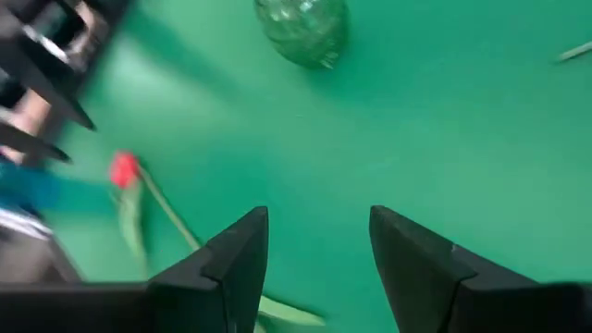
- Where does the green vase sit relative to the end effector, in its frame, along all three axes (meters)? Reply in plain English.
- To get to the green vase: 0.002 meters left, 0.076 meters up and 0.168 meters forward.
